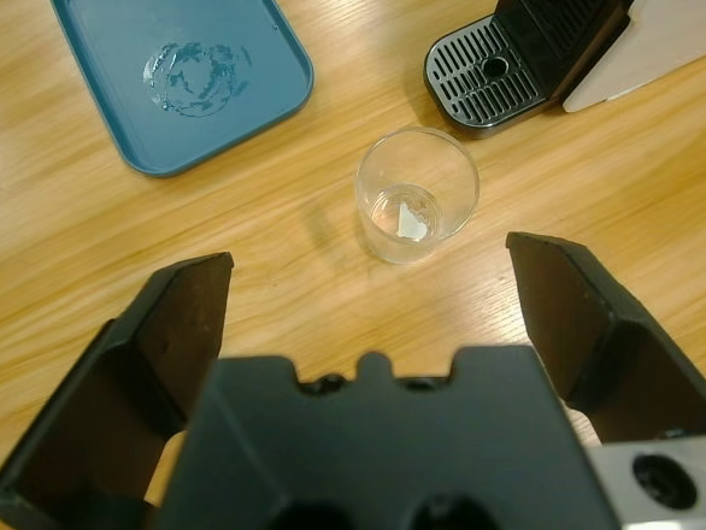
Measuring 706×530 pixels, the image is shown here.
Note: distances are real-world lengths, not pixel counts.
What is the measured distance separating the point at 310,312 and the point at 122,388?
20.5 centimetres

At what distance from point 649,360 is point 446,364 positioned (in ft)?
0.69

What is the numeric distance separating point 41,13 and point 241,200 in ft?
0.86

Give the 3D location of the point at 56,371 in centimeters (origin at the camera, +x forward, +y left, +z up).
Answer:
(27.6, 22.7, -8.2)

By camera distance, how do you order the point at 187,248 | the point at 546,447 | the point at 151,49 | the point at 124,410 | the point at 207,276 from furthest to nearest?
1. the point at 151,49
2. the point at 187,248
3. the point at 207,276
4. the point at 124,410
5. the point at 546,447

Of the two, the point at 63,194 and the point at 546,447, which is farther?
the point at 63,194

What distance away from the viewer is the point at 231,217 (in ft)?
0.96

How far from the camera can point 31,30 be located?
327 millimetres

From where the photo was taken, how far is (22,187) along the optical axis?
302mm

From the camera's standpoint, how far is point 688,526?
0.04m

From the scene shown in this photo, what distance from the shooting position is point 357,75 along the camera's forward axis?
12.23 inches

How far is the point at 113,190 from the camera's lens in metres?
0.30

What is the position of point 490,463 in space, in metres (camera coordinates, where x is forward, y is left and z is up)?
(0.041, -0.016, -0.024)

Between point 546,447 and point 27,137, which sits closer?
point 546,447

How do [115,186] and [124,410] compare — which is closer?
[124,410]

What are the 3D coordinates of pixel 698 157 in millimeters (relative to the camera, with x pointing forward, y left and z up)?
(288, -290, 91)

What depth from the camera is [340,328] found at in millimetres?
276

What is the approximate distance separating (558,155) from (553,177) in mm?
19

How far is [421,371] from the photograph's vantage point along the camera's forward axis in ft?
0.88

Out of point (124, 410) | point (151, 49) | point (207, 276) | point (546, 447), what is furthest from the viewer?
point (151, 49)

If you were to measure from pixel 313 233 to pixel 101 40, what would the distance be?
0.26m

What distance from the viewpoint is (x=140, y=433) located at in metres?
0.08

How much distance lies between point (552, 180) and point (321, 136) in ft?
0.63
